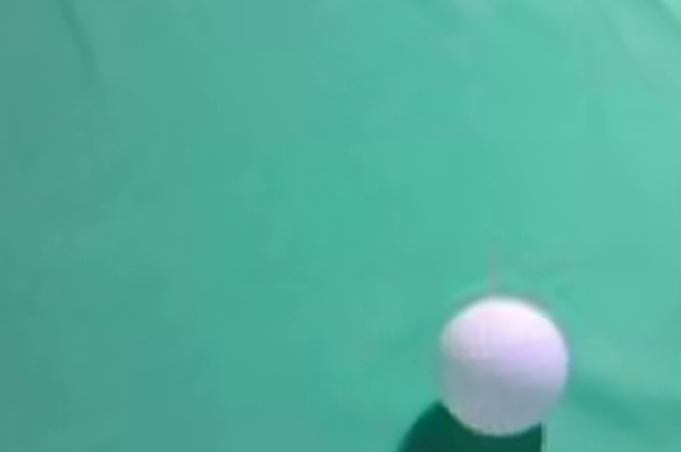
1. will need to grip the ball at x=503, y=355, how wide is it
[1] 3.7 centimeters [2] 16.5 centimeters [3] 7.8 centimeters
[1] 3.7 centimeters
